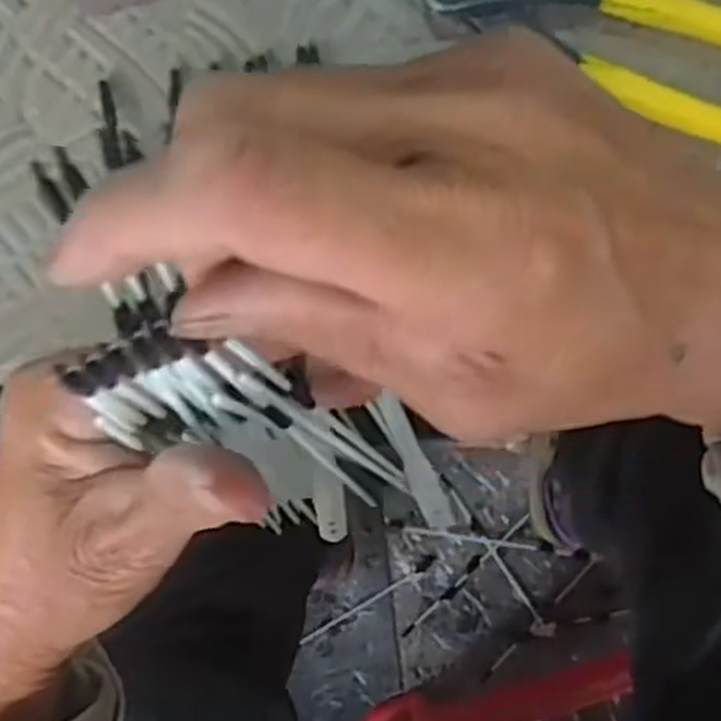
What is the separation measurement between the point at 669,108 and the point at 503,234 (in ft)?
0.711

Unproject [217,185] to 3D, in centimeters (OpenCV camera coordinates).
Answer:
(-1.9, -2.3, 12.2)

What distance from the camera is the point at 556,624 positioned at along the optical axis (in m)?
1.067

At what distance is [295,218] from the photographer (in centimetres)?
12.3

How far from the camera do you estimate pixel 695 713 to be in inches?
18.62

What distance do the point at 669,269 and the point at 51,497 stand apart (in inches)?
6.07

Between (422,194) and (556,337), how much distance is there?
3.1 cm

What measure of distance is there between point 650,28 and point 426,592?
2.753 ft

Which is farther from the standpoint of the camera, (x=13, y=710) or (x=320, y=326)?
(x=13, y=710)

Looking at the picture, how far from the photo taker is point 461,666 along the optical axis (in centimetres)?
103.6

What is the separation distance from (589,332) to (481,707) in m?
0.934

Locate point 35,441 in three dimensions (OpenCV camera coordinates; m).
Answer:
(-0.076, 0.019, 0.219)

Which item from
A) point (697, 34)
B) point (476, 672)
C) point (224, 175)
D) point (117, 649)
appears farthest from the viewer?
point (476, 672)

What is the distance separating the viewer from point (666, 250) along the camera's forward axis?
0.471 feet

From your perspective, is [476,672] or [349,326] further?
[476,672]

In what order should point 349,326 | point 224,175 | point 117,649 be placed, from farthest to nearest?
1. point 117,649
2. point 349,326
3. point 224,175

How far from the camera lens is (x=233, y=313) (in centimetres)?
15.9

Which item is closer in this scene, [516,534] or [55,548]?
[55,548]

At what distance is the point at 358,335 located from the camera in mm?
157

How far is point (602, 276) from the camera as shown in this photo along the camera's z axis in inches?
5.31

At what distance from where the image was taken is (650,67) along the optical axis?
31.3 cm

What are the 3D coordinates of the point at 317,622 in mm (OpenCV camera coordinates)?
(-49, 305, 1061)

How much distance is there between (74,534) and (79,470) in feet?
0.050
